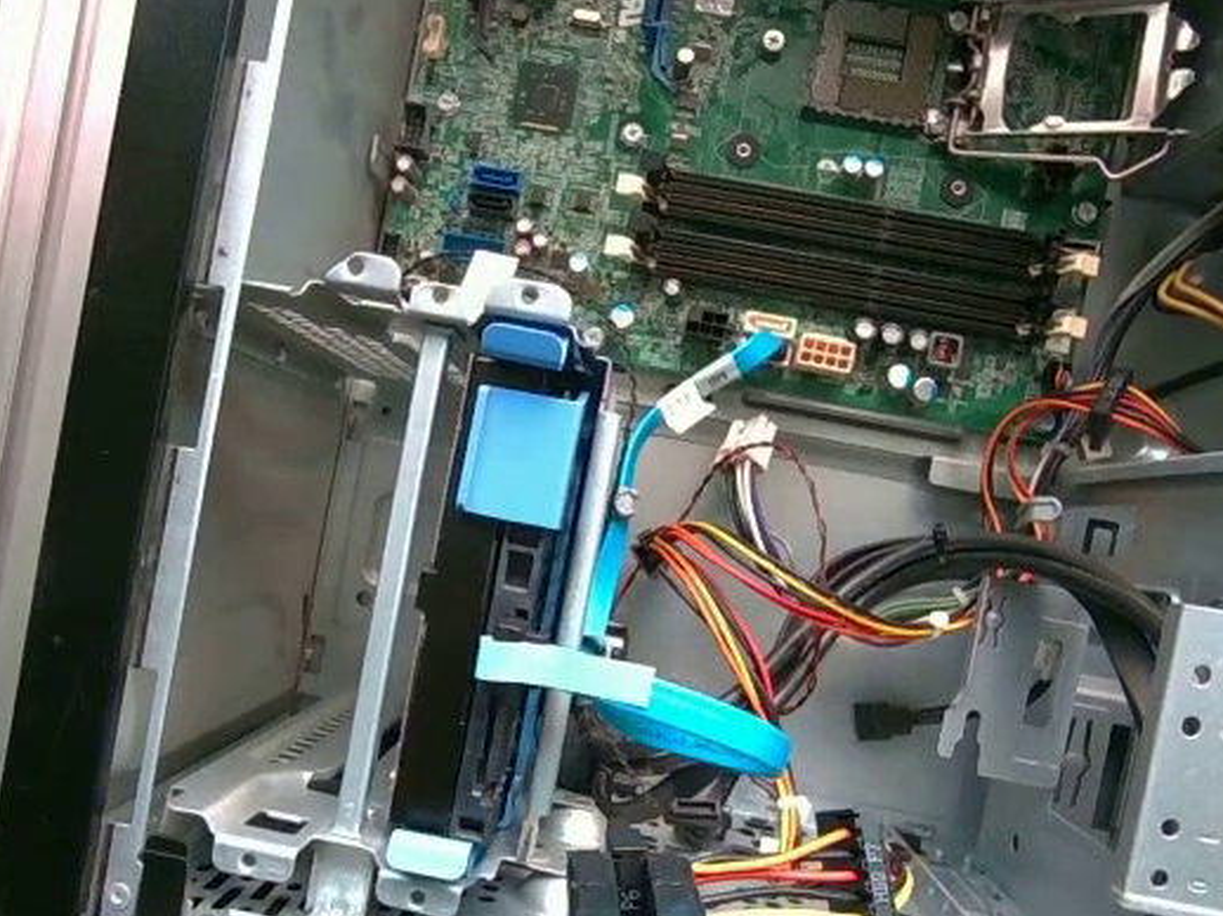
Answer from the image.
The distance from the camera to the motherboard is 32.2 centimeters.
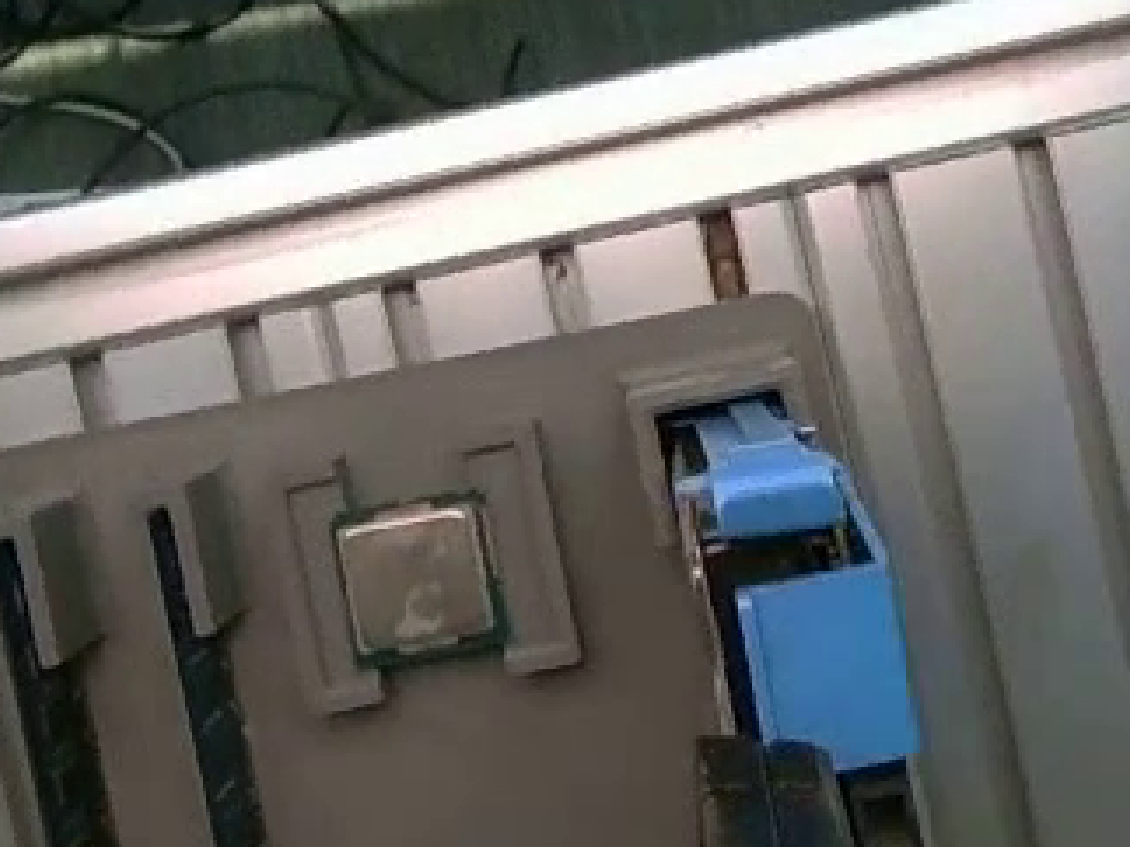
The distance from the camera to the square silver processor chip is 32.1 centimeters.
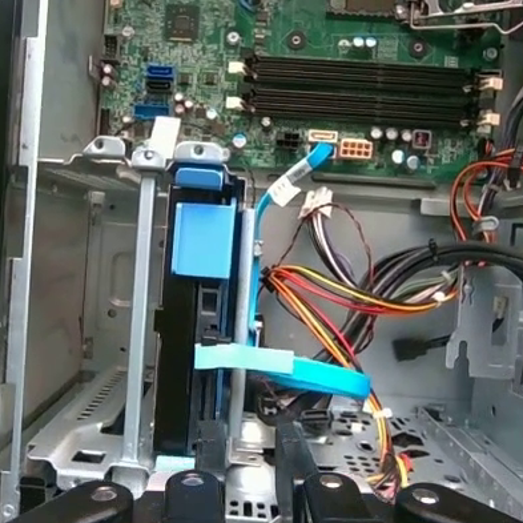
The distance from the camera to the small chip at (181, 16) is 32.4 centimeters.
